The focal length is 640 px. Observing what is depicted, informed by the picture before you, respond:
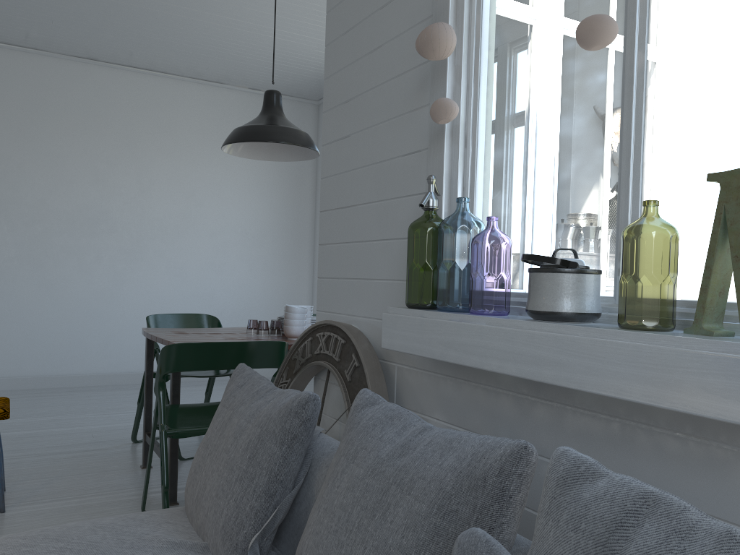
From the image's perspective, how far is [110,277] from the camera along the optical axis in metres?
7.36

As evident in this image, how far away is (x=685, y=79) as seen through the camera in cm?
140

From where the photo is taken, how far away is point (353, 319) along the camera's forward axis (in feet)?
8.45

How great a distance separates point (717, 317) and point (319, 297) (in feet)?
6.12

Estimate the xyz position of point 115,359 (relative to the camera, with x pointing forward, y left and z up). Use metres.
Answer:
(7.41, 2.95, -0.81)

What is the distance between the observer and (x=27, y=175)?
6920 mm

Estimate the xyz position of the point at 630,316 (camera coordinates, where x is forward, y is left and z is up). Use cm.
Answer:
(831, -338, -36)

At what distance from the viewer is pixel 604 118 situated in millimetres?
1593

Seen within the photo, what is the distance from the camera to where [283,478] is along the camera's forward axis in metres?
1.71

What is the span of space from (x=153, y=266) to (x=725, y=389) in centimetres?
726

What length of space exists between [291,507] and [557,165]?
47.5 inches

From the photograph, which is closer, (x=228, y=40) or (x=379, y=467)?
(x=379, y=467)

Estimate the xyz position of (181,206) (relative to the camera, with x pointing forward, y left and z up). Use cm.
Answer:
(773, 227, 100)

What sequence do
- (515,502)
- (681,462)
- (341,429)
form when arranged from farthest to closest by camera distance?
1. (341,429)
2. (681,462)
3. (515,502)

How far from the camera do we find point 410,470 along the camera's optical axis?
1.31 metres

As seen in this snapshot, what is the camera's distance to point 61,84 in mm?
7054

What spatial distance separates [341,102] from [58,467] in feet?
10.3

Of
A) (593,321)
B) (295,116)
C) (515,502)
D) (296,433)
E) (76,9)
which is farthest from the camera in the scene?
(295,116)

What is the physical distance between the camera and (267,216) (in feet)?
27.1

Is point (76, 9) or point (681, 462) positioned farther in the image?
point (76, 9)

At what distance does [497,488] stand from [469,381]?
80 cm

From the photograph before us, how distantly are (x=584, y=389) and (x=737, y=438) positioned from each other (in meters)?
0.29

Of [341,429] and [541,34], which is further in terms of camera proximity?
[341,429]
